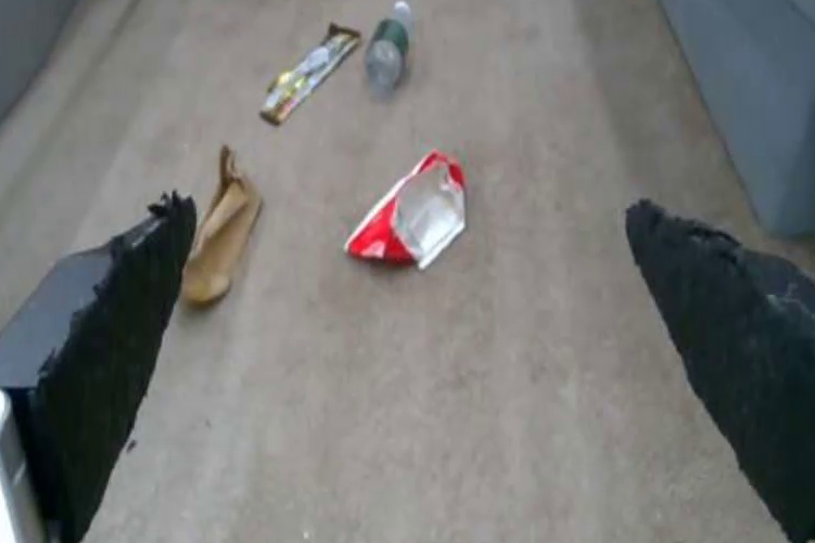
the small bottle @ (389,47)_width	0.062 m.
length of the small bottle @ (389,47)	0.143 m.
the small bottle @ (389,47) depth (from camera)	0.796 m.
